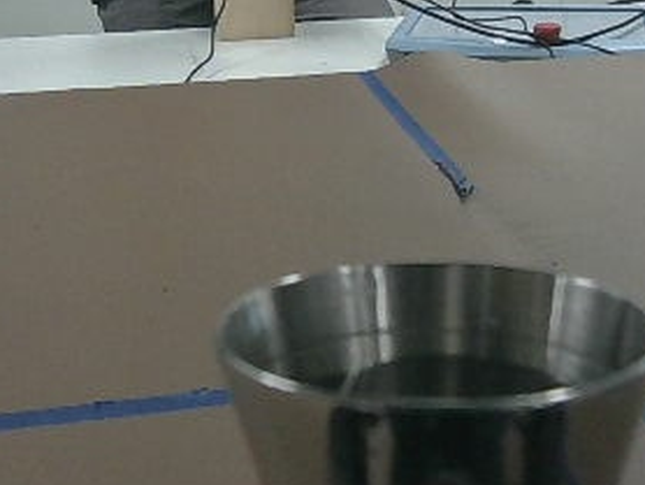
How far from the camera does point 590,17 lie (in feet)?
4.054

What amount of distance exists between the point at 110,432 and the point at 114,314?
8.1cm

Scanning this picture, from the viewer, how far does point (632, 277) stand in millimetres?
424

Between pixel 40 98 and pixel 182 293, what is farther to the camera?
pixel 40 98

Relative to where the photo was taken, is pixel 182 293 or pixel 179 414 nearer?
pixel 179 414

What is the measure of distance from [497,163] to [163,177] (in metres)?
0.170

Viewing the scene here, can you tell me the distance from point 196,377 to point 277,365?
0.178 meters

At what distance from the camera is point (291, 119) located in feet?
2.082

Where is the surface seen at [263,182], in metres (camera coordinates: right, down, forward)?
(-0.029, -0.030, 0.534)

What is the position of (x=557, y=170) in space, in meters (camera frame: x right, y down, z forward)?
(0.119, -0.036, 0.540)

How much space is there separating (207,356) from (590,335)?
0.208 m

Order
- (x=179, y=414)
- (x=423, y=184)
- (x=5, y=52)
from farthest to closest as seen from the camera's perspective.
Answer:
(x=5, y=52), (x=423, y=184), (x=179, y=414)

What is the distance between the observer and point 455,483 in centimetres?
15.0

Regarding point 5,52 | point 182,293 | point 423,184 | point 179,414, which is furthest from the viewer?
point 5,52

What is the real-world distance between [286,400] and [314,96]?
0.535 m

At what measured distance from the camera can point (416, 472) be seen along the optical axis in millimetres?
151

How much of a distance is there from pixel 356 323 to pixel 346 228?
0.920 ft

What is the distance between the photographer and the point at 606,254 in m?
0.443

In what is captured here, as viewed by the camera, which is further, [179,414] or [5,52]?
[5,52]

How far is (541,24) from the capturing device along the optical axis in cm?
111.4

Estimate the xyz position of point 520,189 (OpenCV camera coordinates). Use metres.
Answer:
(0.095, -0.026, 0.517)

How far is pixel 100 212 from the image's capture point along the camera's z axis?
0.504 metres

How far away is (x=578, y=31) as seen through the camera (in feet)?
3.863
